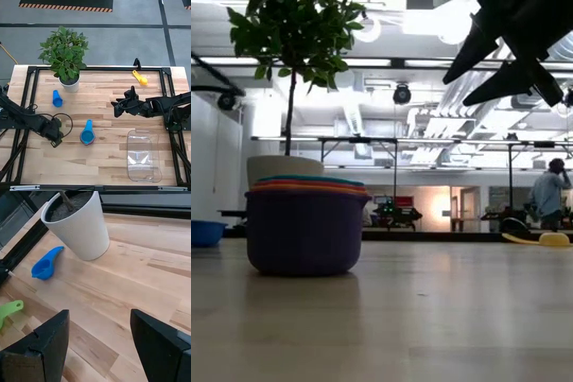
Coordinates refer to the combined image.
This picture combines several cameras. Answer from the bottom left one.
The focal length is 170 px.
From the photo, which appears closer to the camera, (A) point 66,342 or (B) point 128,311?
(A) point 66,342

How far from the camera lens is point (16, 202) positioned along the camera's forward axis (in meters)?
3.496

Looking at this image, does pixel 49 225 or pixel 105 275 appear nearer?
pixel 49 225

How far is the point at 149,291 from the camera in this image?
1.083 feet

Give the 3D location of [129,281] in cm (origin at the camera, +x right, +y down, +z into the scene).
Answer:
(7.0, -1.0, 35.9)

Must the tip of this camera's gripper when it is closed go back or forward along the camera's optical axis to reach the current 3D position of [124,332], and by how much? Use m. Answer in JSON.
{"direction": "forward", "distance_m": 0.195}

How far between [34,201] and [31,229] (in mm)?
3418

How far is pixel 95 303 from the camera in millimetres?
361

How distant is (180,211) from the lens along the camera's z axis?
387 millimetres

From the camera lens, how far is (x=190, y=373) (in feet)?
0.184

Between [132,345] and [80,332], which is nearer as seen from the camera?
[132,345]

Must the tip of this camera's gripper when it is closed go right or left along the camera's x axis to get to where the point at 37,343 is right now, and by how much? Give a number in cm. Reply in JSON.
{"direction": "left", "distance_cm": 2.5}

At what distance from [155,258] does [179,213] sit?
0.123m

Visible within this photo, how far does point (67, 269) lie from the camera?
45.5 centimetres

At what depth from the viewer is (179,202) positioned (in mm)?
404

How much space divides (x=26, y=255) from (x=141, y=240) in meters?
0.384

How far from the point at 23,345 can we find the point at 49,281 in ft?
1.336

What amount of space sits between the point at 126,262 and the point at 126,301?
0.323 ft

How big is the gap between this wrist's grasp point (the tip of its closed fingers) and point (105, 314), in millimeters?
232

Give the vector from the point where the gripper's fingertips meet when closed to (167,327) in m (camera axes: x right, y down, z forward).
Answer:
(0.029, 0.000, -0.030)

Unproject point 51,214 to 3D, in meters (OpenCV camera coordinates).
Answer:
(-0.103, -0.168, 0.393)

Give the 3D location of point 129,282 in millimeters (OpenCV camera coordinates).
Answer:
(69, -8, 357)

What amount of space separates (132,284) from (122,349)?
5.13 inches

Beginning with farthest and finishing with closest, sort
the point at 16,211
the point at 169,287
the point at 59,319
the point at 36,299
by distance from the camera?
1. the point at 16,211
2. the point at 36,299
3. the point at 169,287
4. the point at 59,319

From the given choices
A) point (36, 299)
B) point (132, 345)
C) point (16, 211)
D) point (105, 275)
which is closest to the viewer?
point (132, 345)

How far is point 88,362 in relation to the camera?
0.983ft

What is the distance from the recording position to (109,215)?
511 millimetres
